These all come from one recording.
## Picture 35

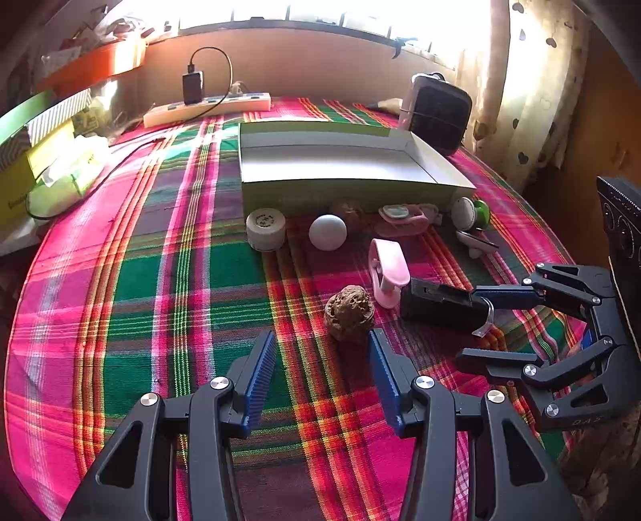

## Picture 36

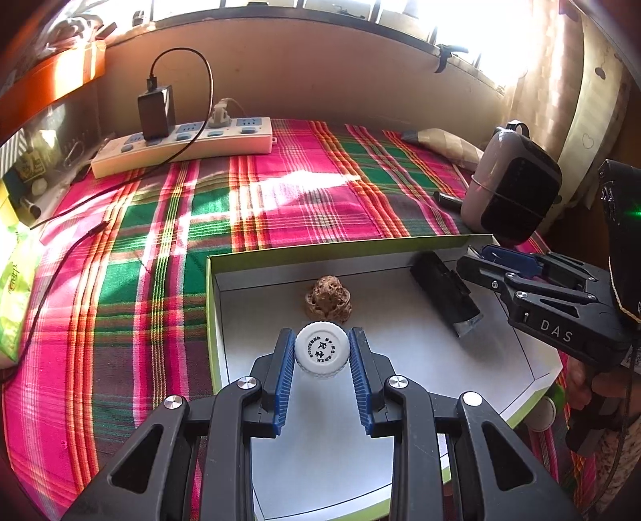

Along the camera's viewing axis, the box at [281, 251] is 13.9 cm out.
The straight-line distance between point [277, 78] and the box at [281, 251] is 40.3 cm.
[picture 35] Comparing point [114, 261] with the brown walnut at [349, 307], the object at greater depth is point [114, 261].
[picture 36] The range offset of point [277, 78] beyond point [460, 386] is 20.5 cm.
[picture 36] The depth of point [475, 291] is 19.3 cm.
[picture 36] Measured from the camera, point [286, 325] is 14.7 cm away.
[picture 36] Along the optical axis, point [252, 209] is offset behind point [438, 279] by 4.0 cm.
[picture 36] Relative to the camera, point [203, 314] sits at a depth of 14.2 cm.
